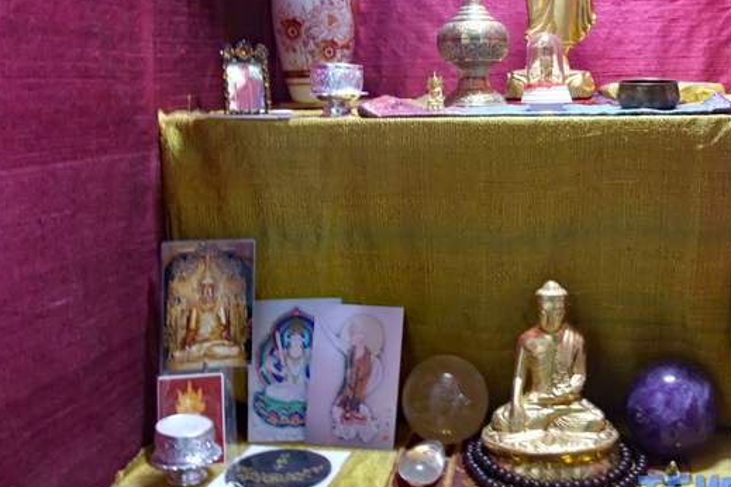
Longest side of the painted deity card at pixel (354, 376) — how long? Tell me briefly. About 14.2 cm.
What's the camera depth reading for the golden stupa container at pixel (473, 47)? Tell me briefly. Estimated at 120.6 cm.
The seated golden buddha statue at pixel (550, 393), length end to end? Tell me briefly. close to 16.8 cm
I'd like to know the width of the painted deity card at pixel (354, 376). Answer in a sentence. I'd put it at 8.8 cm.
